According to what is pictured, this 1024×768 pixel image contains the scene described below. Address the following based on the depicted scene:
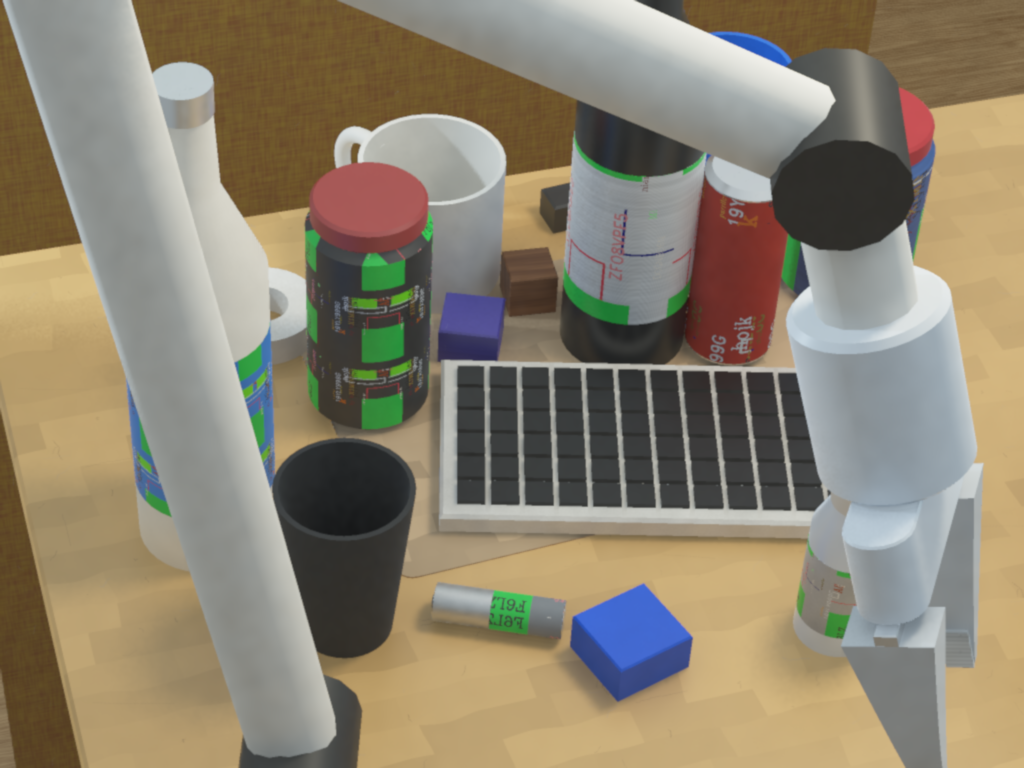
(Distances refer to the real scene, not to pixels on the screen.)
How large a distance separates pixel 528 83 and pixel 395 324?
588 millimetres

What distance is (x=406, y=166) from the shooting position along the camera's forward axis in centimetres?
150.4

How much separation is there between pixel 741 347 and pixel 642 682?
26.1 centimetres

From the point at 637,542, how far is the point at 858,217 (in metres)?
0.458

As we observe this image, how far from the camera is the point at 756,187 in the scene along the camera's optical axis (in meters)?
1.365

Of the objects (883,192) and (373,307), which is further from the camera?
(373,307)

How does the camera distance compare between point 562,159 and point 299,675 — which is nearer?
point 299,675

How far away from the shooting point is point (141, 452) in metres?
1.271

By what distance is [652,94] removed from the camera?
0.874 metres

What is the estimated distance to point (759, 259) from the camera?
139.3 cm

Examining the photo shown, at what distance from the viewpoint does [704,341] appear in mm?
1443

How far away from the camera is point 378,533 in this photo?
47.28 inches

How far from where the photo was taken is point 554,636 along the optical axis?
4.204ft

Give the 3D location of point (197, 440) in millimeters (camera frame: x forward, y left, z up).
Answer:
(945, 123, -22)

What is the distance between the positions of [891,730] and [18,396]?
610mm

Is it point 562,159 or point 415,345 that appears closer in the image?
point 415,345

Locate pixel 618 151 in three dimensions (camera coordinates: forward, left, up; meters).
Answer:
(1.334, -0.059, 0.129)

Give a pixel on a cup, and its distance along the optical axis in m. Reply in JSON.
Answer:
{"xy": [346, 567], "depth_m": 1.213}
